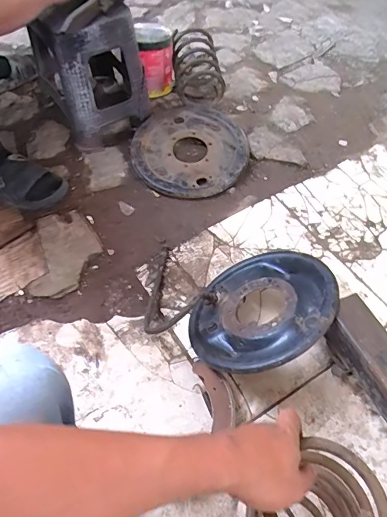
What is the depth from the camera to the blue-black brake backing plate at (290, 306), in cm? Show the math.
Opposite edges: (191, 311), (338, 311)
Actual span across the view ≈ 26.4 cm
Apparent span = 338 - 191 = 147 px
Focal length ≈ 400 px
Distance = focal length · actual span / apparent span = 400 · 26.4 / 147 = 71.8 cm
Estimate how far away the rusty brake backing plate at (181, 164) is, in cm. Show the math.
Opposite edges: (129, 151), (250, 151)
Actual span across the view ≈ 31.7 cm
Apparent span = 250 - 129 = 121 px
Distance = focal length · actual span / apparent span = 400 · 31.7 / 121 = 104.8 cm
